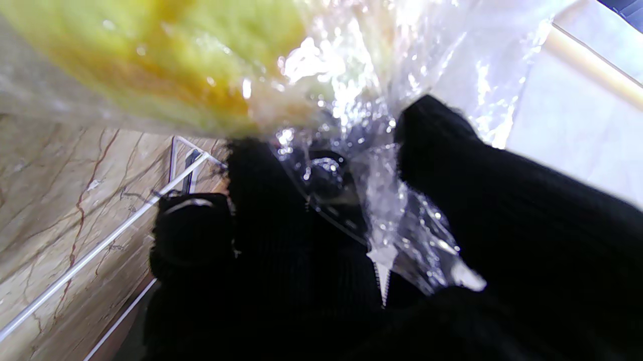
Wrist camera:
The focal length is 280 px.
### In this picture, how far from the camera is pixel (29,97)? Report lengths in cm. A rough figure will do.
11

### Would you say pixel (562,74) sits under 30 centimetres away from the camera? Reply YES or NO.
NO

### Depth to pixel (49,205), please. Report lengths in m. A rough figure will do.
0.15

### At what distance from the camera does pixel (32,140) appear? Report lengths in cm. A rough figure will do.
12

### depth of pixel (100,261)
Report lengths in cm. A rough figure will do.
25

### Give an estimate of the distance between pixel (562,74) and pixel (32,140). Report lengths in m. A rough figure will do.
1.04

